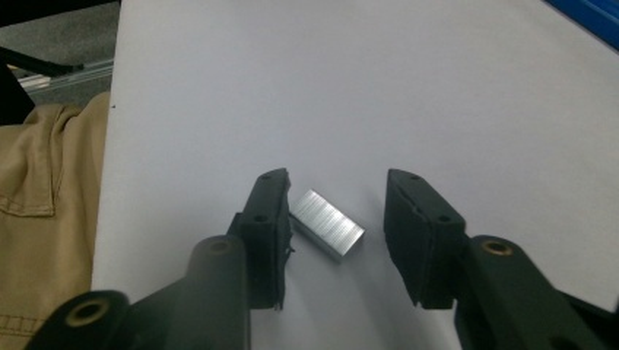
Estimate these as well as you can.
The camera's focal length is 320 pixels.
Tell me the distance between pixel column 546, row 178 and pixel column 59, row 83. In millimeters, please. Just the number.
1434
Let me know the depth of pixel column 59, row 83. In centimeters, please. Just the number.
111.8
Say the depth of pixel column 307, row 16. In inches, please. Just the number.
7.2
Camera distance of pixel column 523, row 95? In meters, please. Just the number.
0.143
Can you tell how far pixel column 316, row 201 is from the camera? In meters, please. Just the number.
0.116
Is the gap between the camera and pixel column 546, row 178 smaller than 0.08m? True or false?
False
